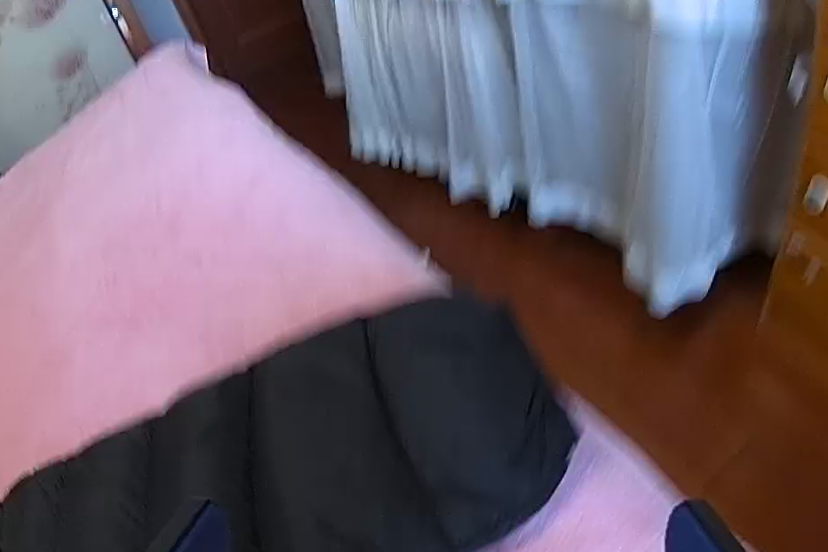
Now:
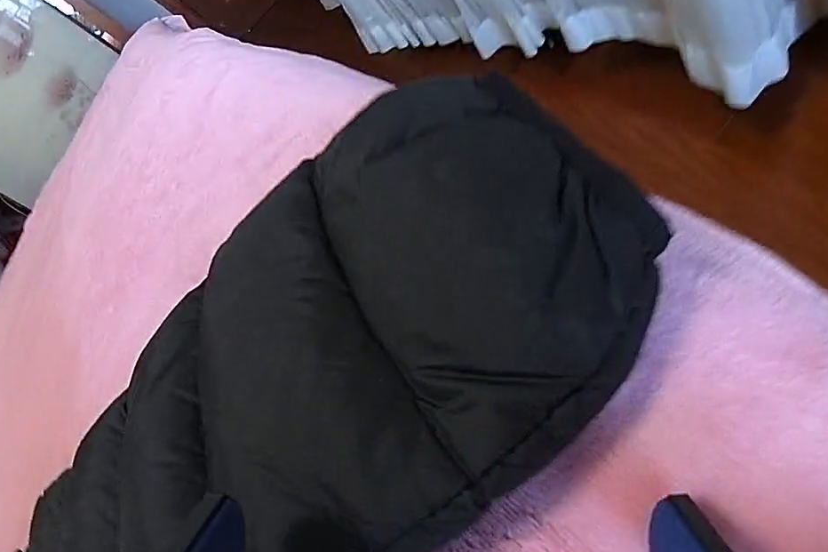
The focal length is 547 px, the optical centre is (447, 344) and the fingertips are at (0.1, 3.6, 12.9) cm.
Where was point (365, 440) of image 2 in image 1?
[394, 510]
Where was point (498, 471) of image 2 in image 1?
[467, 545]
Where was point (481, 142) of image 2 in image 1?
[493, 357]
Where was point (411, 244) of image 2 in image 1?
[437, 407]
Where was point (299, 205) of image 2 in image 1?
[354, 349]
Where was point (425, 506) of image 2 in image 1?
out of view
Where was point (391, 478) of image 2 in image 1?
[406, 537]
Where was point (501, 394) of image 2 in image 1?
[476, 503]
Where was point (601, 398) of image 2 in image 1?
[523, 519]
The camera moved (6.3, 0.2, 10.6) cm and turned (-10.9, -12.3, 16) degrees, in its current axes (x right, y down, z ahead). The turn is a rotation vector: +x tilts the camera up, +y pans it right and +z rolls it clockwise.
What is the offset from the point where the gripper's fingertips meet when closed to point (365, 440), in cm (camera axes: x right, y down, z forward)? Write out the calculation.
Same point in image 1: (394, 510)
Lens distortion: small
With the camera's turn undone = (394, 510) rotated by (10.9, 12.3, -16) degrees = (543, 395)
Parallax in x = 543 - 365 = 178 px
Pixels from centre = 543 - 447 = 96 px
Depth = (focal length · move right - pixels from centre · move ahead) / parallax = (547 · 6.3 - 96 · 10.6) / 178 = (3446.1 - 1017.6) / 178 = 2428.5 / 178 = 13.6 cm
Right of the camera = (x - centre x) · depth / focal length = (365 - 447) · 13.6 / 547 = -2.0 cm
Down from the camera = (y - centre y) · depth / focal length = (440 - 344) · 13.6 / 547 = 2.4 cm
From the fingertips = (right, down, depth) - fingertips = (-2.0, 2.4, 13.6) - (0.1, 3.6, 12.9) = (-2.1, -1.2, 0.7) cm
Is that point where the fingertips would close? maybe
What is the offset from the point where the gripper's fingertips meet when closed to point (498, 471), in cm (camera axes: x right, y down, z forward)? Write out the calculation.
Same point in image 1: (467, 545)
Lens distortion: small
With the camera's turn undone = (467, 545) rotated by (10.9, 12.3, -16) degrees = (623, 411)
Parallax in x = 623 - 498 = 125 px
Pixels from centre = 623 - 447 = 176 px
Depth = (focal length · move right - pixels from centre · move ahead) / parallax = (547 · 6.3 - 176 · 10.6) / 125 = (3446.1 - 1865.6) / 125 = 1580.5 / 125 = 12.6 cm
Right of the camera = (x - centre x) · depth / focal length = (498 - 447) · 12.6 / 547 = 1.2 cm
Down from the camera = (y - centre y) · depth / focal length = (471 - 344) · 12.6 / 547 = 2.9 cm
From the fingertips = (right, down, depth) - fingertips = (1.2, 2.9, 12.6) - (0.1, 3.6, 12.9) = (1.1, -0.7, -0.3) cm
Is that point where the fingertips would close? yes
